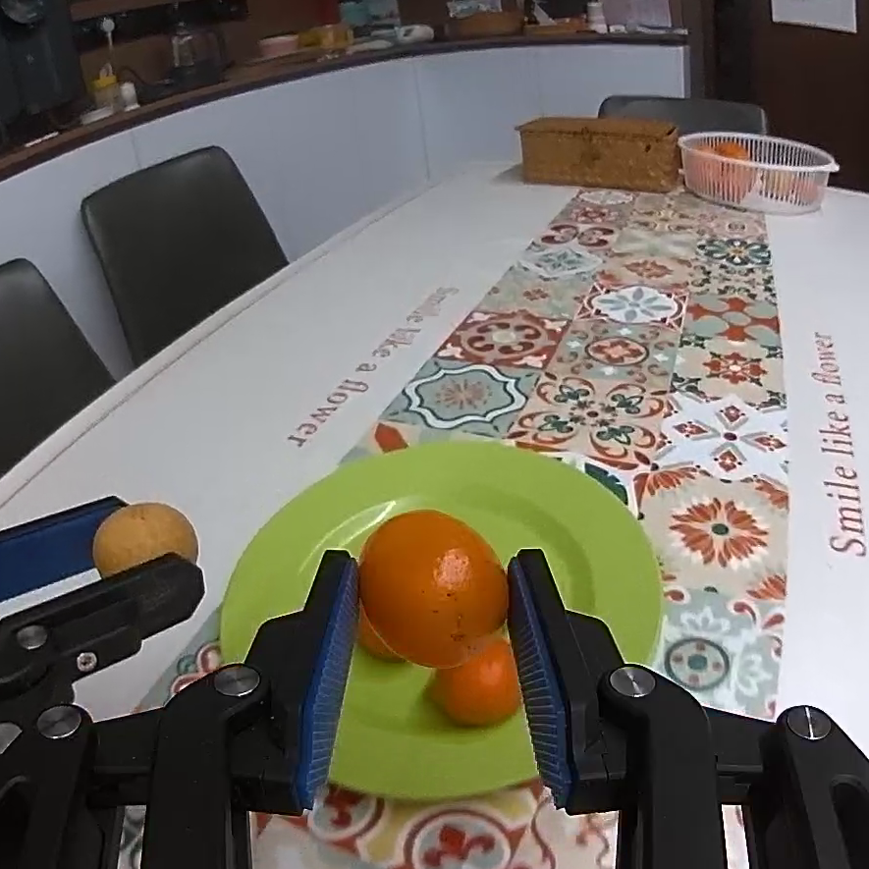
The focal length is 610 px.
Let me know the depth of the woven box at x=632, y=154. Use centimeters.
84.9 centimeters
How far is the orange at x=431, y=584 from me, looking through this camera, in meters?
0.111 meters
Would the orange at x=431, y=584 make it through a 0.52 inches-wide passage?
Nope
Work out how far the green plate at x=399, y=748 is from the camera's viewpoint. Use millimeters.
221 millimeters
